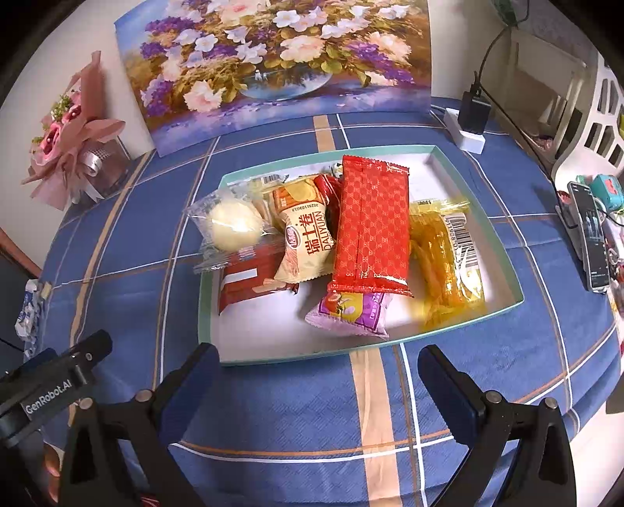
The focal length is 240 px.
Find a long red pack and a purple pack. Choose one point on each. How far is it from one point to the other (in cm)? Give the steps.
Long red pack: at (372, 226), depth ≈ 17.2 cm
Purple pack: at (351, 309), depth ≈ 17.2 cm
Difference across the image ≈ 6.3 cm
Depth difference = 17.2 − 17.2 = 0.0 cm
Straight-line distance = √(difference across the image² + depth difference²) = √(6.3² + 0.0²) = 6.3 cm
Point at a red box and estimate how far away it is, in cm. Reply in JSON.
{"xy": [249, 279], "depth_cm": 20.6}
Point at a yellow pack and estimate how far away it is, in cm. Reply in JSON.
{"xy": [445, 257], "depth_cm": 16.4}
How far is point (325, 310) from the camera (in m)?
0.18
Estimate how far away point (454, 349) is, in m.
0.18
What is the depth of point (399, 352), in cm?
18.7
